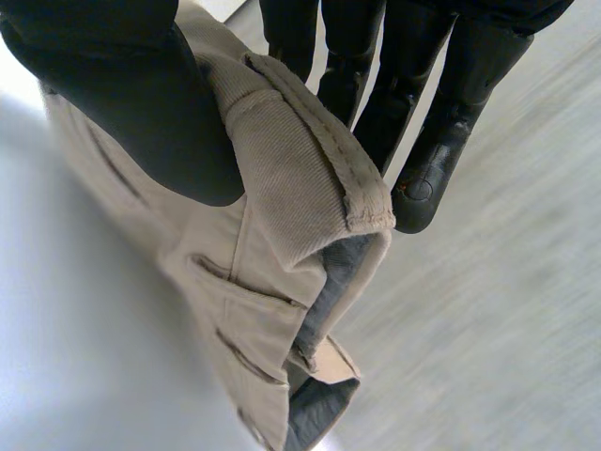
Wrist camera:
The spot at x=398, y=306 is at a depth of 56.0 centimetres.
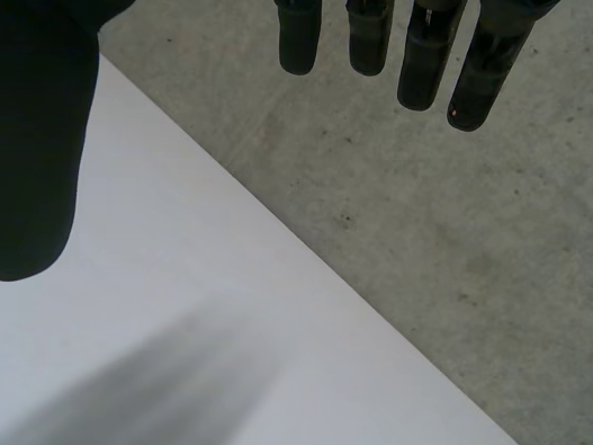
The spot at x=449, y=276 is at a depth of 65.4 centimetres.
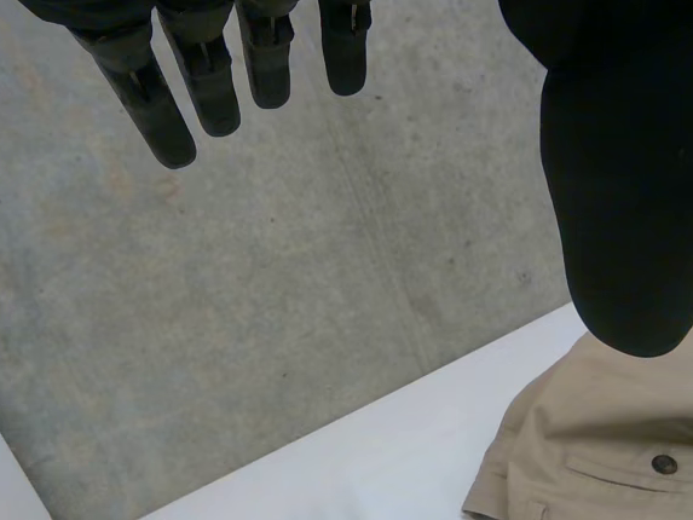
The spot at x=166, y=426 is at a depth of 67.2 centimetres.
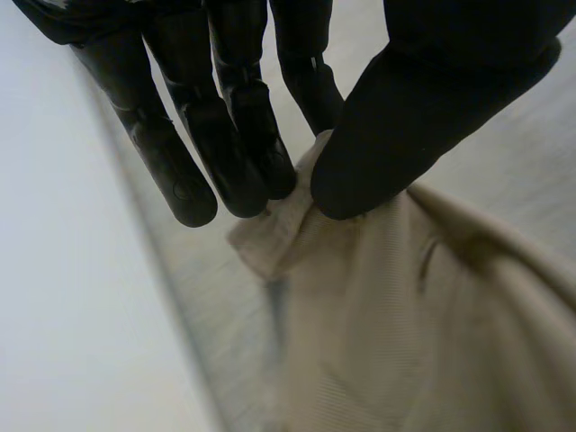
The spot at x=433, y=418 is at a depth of 38.0 centimetres.
